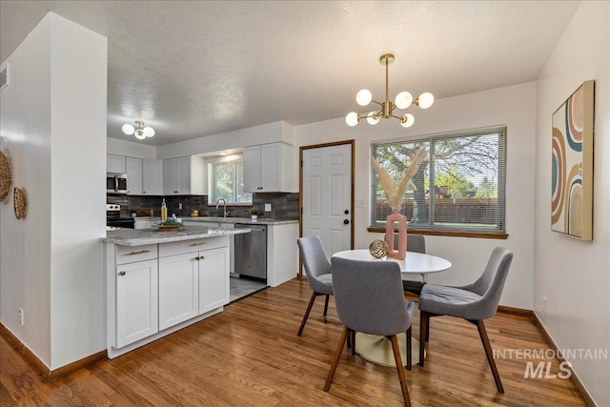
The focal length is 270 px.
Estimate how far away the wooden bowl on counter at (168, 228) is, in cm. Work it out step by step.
Endpoints: (158, 228), (178, 228)
True size ≈ 19.2 cm
Apparent size = 178 - 158 = 20 px
Distance from the camera = focal length · true size / apparent size = 270 · 19.2 / 20 = 259.2 cm
